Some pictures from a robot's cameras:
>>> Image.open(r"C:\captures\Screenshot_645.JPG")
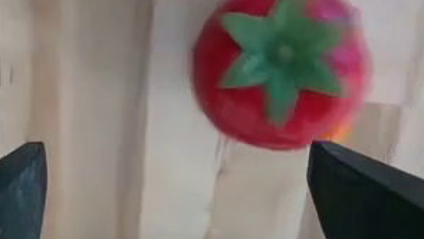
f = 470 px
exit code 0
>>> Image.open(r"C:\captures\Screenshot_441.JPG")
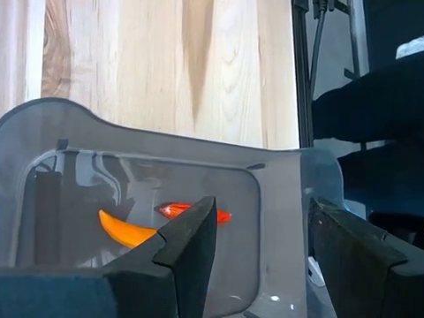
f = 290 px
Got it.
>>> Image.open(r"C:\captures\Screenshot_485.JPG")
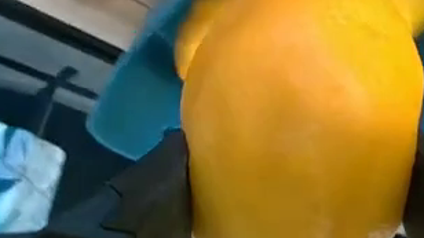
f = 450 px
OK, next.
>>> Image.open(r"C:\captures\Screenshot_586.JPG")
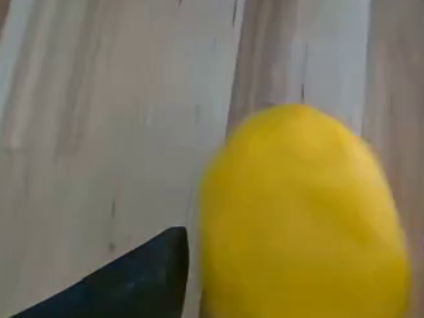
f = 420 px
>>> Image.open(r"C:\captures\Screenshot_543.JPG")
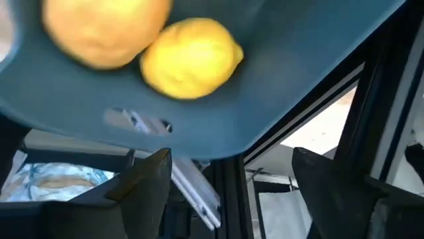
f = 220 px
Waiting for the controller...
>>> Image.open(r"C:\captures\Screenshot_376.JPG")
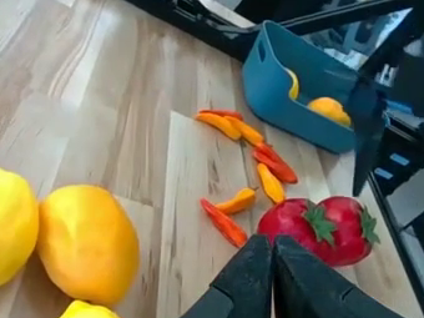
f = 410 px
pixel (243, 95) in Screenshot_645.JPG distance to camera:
6.6 inches
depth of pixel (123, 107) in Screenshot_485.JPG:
9.7 inches
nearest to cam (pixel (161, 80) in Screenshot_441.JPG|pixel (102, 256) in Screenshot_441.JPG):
pixel (102, 256) in Screenshot_441.JPG
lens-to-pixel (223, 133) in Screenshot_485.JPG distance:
3.4 inches
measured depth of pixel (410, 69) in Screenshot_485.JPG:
3.2 inches
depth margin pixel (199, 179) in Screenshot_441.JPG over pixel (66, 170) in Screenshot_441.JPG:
1.8 inches
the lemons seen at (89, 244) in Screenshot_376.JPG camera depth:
9.0 inches
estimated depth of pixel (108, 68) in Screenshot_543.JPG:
5.3 inches
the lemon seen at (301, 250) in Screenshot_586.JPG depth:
3.8 inches
